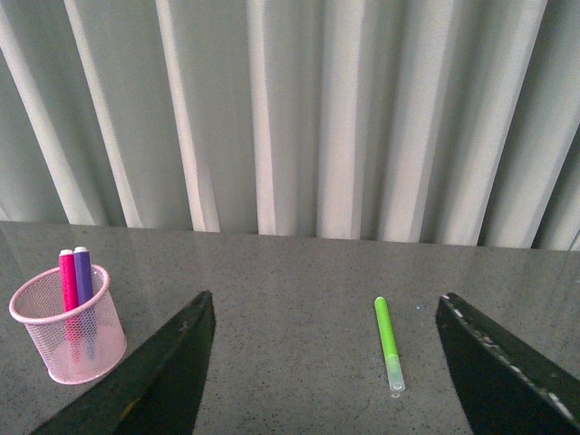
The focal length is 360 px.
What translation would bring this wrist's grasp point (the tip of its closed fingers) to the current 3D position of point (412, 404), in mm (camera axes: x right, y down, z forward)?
(115, 161, 259)

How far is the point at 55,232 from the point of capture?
676mm

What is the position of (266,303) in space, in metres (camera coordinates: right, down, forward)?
(-0.032, 0.112, 0.498)

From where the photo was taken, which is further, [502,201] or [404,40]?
[502,201]

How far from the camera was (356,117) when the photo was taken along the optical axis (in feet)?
1.753

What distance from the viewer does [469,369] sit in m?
0.082

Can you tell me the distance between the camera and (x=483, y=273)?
564 millimetres

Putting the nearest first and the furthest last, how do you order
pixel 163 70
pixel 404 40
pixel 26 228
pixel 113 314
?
pixel 113 314
pixel 404 40
pixel 163 70
pixel 26 228

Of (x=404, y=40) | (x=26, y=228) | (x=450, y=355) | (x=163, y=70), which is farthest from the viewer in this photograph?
(x=26, y=228)

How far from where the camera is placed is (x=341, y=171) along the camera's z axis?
0.586m

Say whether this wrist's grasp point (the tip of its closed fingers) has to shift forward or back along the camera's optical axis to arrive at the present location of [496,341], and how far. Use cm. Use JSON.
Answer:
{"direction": "back", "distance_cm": 2.4}

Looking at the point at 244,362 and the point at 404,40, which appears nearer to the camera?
the point at 244,362

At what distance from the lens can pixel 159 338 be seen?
0.260 feet

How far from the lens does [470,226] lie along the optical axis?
609 mm

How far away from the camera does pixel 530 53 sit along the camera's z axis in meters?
0.464

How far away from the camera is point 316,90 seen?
21.94 inches

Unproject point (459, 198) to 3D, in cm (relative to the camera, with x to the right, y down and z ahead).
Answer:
(28.1, -3.8, 59.5)

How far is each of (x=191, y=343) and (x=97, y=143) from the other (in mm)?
670

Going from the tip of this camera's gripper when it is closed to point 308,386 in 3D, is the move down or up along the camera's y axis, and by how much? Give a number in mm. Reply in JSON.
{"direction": "down", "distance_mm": 152}

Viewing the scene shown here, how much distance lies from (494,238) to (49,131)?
780 mm

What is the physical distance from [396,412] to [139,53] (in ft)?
1.929

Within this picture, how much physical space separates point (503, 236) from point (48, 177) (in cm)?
84.6

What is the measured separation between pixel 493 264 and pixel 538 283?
0.068 metres

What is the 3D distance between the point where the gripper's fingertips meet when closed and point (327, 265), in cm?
48.7

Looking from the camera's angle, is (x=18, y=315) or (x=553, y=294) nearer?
(x=18, y=315)

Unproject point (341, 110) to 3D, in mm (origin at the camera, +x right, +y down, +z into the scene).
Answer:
(76, -167, 539)

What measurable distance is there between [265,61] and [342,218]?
0.284 m
